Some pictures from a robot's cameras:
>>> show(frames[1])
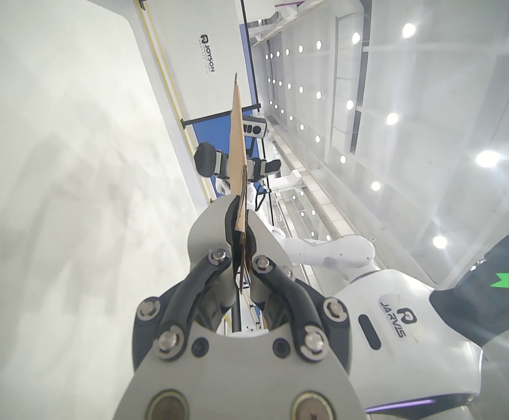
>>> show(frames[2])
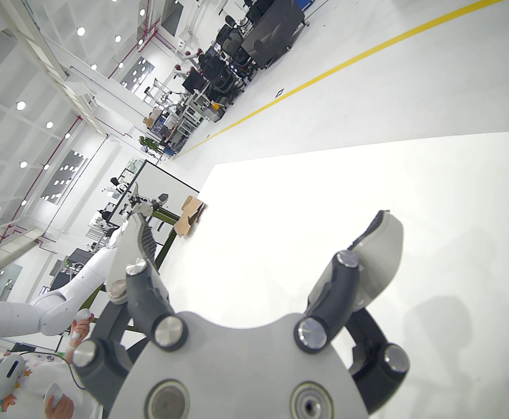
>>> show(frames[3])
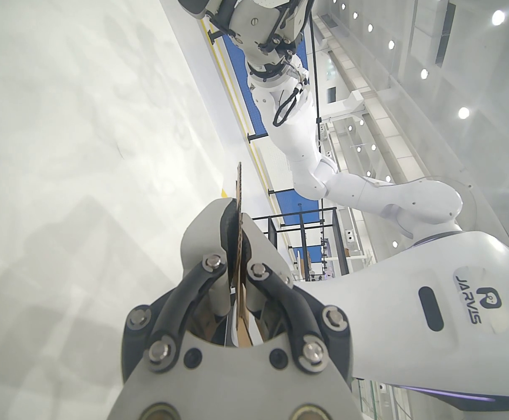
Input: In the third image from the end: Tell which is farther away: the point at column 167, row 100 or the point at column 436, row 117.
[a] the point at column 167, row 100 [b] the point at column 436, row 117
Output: b
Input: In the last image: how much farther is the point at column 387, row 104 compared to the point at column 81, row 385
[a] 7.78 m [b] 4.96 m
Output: b
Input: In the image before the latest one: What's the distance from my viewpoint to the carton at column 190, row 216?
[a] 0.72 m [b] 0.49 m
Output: a
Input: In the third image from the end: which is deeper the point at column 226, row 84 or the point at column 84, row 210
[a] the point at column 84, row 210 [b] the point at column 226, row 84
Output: b
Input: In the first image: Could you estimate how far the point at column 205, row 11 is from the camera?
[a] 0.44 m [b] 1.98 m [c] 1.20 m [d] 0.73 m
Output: b
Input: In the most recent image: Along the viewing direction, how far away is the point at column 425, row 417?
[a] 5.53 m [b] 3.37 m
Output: b
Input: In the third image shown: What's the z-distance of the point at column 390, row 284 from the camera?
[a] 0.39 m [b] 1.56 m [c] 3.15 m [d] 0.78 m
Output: a
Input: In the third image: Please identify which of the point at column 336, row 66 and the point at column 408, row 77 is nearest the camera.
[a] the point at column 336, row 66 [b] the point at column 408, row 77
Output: b
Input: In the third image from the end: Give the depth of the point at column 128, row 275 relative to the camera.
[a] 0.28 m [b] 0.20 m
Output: a
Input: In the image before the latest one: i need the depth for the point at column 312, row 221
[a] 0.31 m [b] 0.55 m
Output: a
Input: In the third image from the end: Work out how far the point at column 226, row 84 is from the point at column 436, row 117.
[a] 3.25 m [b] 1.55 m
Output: a
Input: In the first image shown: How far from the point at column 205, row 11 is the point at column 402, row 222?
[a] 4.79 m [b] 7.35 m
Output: a
